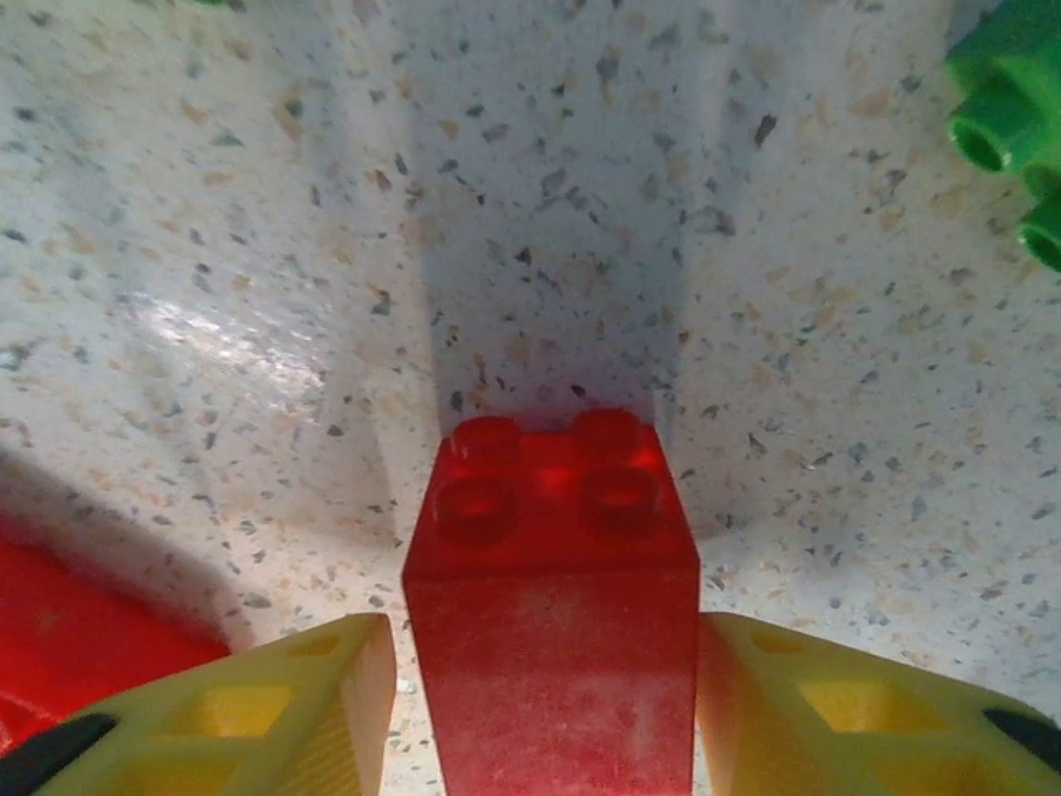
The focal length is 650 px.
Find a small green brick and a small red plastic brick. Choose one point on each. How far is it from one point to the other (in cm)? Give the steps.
Small green brick: pixel (1015, 116), depth ~ 6.6 cm
Small red plastic brick: pixel (549, 533), depth ~ 7.2 cm
Gap in the image plane ~ 6.5 cm
Depth gap = 7.2 - 6.6 = 0.6 cm
Straight-line distance = sqrt(gap in the image plane**2 + depth gap**2) = sqrt(6.5**2 + 0.6**2) = 6.5 cm
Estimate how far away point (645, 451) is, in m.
0.085
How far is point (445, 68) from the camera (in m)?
0.075
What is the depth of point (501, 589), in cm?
6.9
